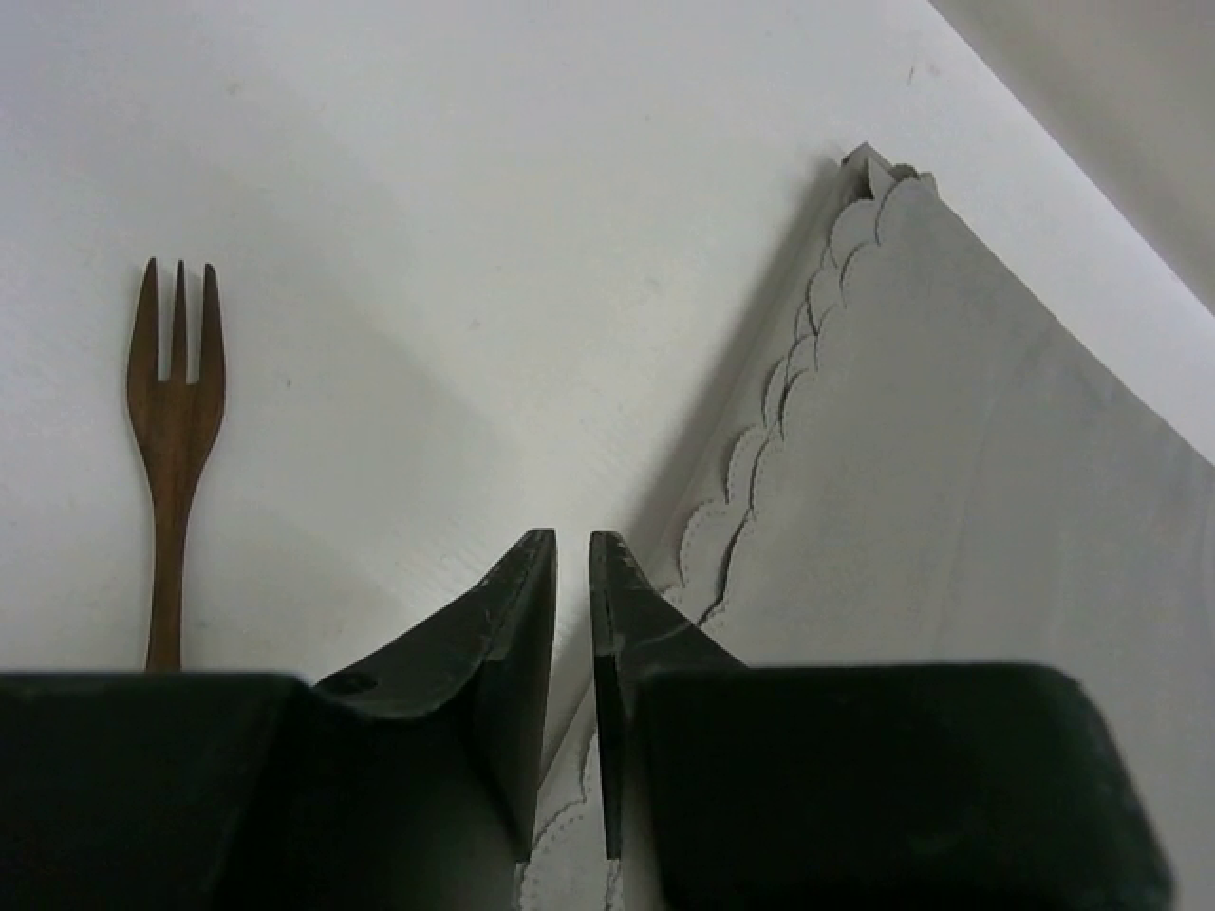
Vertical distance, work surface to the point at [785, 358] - 1.9 centimetres
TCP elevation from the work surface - 8.4 centimetres
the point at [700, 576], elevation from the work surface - 1.9 centimetres
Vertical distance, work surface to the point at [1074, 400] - 1.6 centimetres
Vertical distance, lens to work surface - 22.0 centimetres
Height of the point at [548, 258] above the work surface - 0.0 centimetres
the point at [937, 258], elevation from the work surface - 2.3 centimetres
